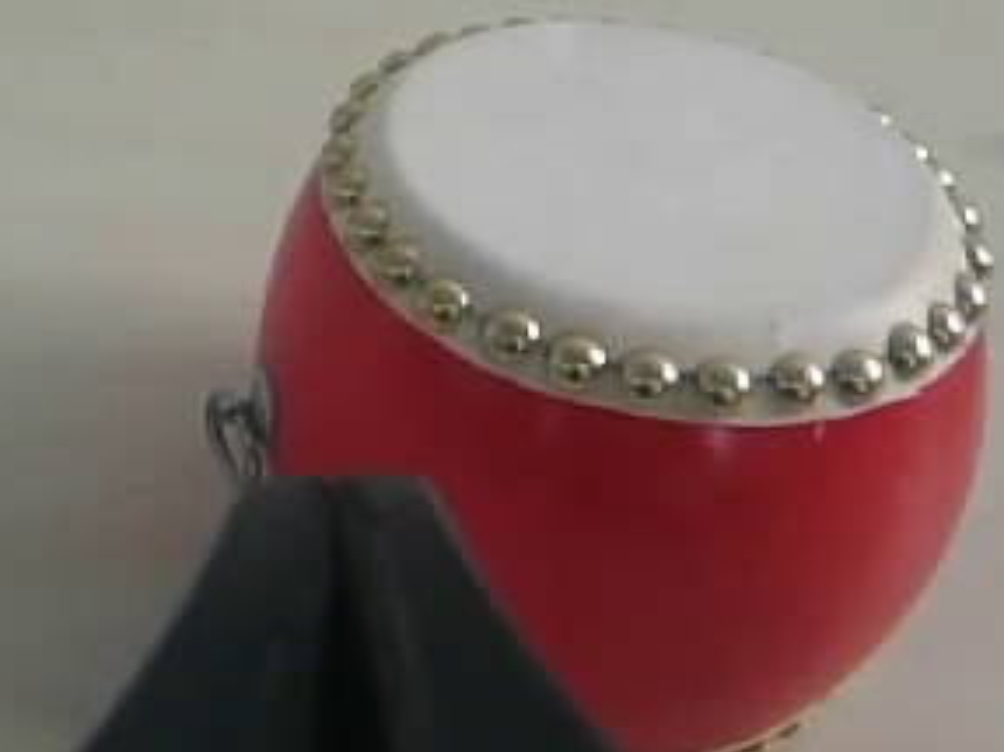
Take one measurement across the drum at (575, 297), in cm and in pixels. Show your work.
Actual span ≈ 13.7 cm
Edges: (334, 113), (934, 572)
Span in the image = √((934 - 334)² + (572 - 113)²) = 755 px
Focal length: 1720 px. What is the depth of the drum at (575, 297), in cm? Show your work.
Distance from the camera = focal length · actual span / span in the image = 1720 · 13.7 / 755 = 31.2 cm
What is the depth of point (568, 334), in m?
0.28
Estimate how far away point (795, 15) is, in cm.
60.8
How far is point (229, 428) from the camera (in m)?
0.35
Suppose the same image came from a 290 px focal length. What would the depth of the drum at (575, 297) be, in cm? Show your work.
Distance from the camera = focal length · actual span / span in the image = 290 · 13.7 / 755 = 5.3 cm
